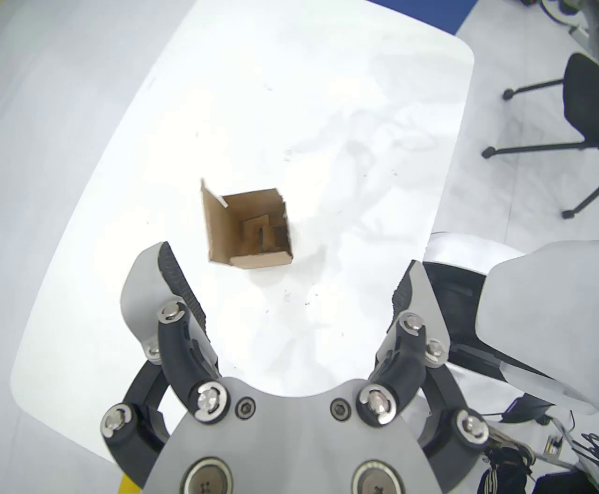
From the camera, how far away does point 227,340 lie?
1.152 feet

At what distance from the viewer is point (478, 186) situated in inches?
43.96

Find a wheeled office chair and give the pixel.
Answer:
[580,94]

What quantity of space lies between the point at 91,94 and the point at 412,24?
1575 millimetres

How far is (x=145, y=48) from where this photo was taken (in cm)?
118.4

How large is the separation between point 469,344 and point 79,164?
189.0cm

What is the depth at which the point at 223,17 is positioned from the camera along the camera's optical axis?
423 millimetres

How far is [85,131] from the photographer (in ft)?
3.641

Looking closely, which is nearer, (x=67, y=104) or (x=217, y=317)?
(x=217, y=317)

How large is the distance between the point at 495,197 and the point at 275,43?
130.5 cm

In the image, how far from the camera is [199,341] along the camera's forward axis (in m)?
0.082

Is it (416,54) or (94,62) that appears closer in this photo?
(416,54)

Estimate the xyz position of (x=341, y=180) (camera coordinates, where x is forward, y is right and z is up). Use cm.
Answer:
(39.1, 8.8, 12.6)

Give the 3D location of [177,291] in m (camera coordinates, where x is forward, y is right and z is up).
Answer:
(0.093, -0.048, -0.016)

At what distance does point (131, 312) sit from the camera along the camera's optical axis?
3.35 inches

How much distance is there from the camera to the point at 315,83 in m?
0.412

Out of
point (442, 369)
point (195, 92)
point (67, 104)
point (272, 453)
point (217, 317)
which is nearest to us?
point (272, 453)

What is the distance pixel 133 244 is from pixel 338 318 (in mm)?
359
